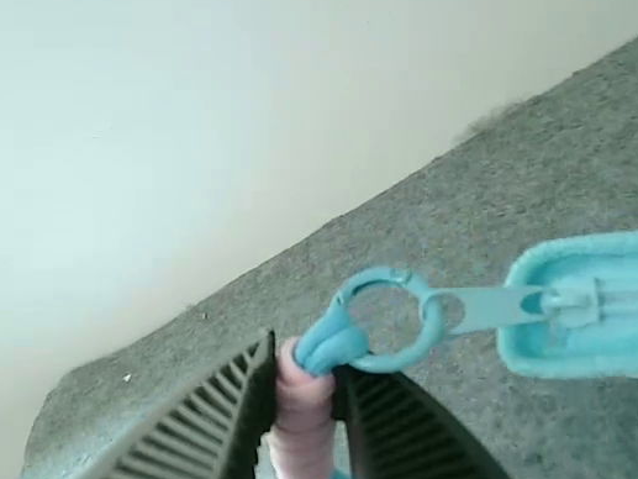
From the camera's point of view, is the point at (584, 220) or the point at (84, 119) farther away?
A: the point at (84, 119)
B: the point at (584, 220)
A: the point at (84, 119)
